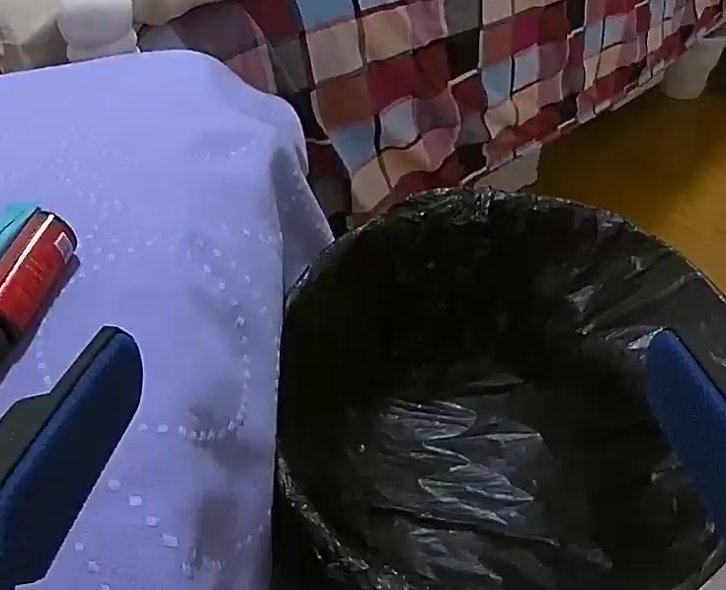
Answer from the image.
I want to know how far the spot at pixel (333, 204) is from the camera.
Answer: 69 centimeters, roughly.
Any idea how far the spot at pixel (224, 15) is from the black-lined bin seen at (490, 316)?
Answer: Roughly 34 centimeters in a straight line.
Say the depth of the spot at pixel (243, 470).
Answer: Roughly 23 centimeters.
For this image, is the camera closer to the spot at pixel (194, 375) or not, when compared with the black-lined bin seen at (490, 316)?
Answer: yep
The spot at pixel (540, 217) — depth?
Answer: Looks like 38 centimeters.
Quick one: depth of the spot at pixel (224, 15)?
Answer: The camera is 48 centimeters from the spot at pixel (224, 15).
